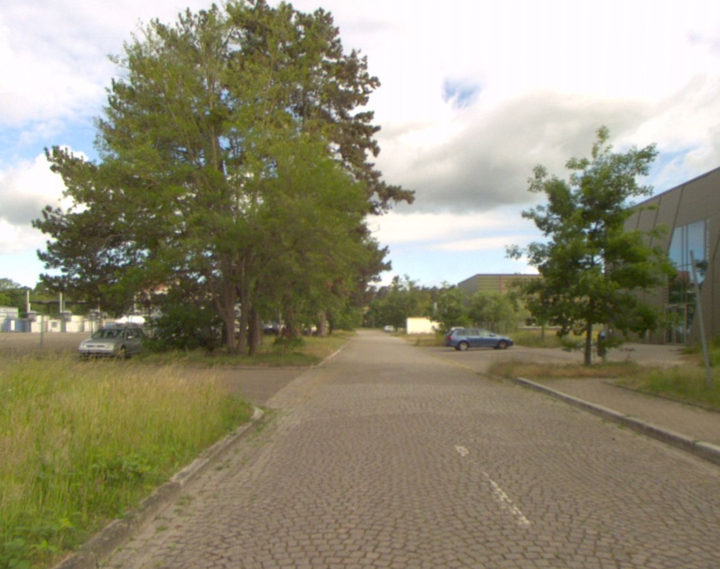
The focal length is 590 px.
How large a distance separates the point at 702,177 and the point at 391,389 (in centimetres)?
2886

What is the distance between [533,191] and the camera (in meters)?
19.7

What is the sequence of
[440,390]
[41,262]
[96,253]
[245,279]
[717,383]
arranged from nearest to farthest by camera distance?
[717,383] < [440,390] < [245,279] < [96,253] < [41,262]

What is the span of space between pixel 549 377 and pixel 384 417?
7.69m

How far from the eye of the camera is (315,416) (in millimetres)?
10867

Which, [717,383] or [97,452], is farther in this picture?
[717,383]

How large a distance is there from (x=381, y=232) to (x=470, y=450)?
1778 cm

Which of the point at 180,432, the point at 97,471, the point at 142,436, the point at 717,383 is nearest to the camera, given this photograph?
the point at 97,471

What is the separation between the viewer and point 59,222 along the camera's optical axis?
1092 inches

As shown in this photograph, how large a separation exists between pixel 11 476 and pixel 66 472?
21.5 inches

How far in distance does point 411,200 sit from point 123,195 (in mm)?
17053

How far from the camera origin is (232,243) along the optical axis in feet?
68.9

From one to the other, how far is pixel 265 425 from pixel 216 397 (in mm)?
1392

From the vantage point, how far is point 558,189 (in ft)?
61.8

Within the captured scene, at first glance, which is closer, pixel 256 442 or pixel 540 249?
pixel 256 442

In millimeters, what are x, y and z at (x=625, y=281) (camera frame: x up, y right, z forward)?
(41, 7999, 17900)

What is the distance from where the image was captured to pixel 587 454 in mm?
7746

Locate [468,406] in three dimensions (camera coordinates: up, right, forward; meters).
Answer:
(-2.57, 2.27, 12.20)

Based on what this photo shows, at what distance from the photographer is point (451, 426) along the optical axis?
9.61m

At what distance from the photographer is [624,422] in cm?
979

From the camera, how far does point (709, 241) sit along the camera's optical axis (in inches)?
1336

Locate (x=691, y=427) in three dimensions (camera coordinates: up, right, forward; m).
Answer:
(-2.28, 5.22, 9.19)

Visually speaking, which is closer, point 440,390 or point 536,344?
point 440,390
